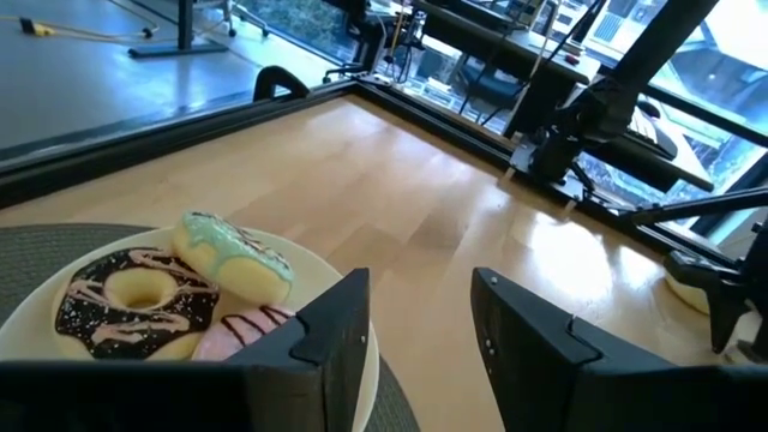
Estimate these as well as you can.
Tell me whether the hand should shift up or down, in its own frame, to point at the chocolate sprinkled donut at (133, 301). down
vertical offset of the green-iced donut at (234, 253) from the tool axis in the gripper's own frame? down: 0.036 meters
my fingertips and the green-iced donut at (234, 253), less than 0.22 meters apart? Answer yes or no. yes
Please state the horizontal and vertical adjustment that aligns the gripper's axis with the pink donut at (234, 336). left: 0.094 meters / down: 0.077 meters
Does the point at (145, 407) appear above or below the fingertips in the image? below
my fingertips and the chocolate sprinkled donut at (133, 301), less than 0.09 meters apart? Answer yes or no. no
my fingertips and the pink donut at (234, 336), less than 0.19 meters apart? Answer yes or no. yes
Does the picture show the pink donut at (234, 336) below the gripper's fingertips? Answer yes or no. yes
